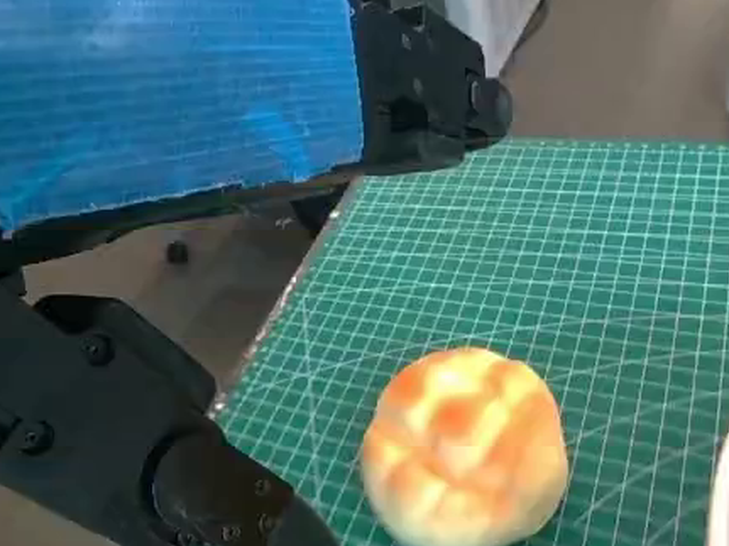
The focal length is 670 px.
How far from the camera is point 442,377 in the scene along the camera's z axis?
24.4 cm

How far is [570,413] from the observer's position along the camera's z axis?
0.893 feet

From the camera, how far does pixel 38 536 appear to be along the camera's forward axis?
1.15 meters

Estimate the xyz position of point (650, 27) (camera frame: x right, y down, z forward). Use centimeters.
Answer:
(71.2, -61.0, 165.8)

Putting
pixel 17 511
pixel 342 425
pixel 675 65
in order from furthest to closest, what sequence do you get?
pixel 675 65 > pixel 17 511 > pixel 342 425

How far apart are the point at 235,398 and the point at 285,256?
3.811ft

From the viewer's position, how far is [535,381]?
24.3 cm

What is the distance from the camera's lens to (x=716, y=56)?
1.50 metres

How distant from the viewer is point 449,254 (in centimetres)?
35.6

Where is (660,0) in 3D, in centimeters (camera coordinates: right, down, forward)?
(77.4, -71.1, 174.0)

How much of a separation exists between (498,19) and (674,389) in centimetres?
157.0

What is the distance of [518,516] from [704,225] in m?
0.18

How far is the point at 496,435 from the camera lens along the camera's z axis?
226 mm

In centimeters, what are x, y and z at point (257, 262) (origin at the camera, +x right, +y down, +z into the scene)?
(-23.7, -2.2, 148.2)

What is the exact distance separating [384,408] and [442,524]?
4.7 cm

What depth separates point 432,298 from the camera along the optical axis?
33.7cm

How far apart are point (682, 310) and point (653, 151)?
0.12m

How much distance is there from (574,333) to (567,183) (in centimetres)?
10.6

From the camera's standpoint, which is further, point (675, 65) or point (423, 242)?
point (675, 65)

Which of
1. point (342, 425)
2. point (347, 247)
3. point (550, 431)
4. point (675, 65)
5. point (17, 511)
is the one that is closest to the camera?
point (550, 431)

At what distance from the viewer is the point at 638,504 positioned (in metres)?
0.24

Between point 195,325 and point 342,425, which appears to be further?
point 195,325
